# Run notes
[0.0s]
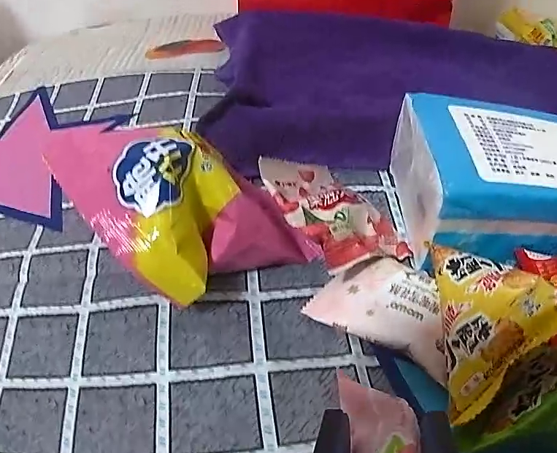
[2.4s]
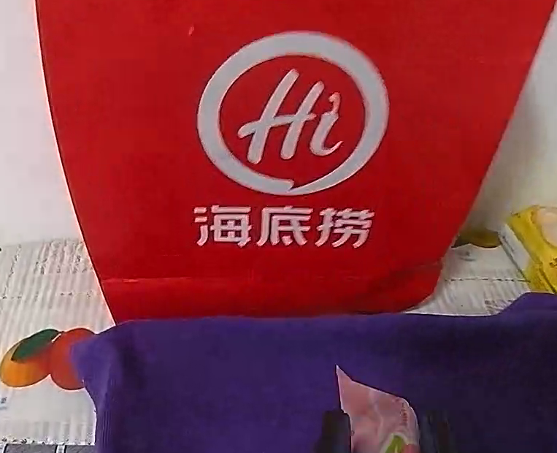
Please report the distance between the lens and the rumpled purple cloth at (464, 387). 10.1 inches
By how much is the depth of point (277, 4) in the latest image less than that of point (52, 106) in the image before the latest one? 7.0 inches
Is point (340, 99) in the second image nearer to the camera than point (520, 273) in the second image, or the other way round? point (340, 99) in the second image
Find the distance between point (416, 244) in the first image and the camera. 8.9 inches
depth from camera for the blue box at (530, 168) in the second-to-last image 7.7 inches
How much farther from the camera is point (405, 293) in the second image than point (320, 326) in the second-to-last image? 3.8 inches
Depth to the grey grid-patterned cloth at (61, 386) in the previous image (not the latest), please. 6.8 inches
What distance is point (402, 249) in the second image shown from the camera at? 10.3 inches
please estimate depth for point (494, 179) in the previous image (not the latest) 7.5 inches
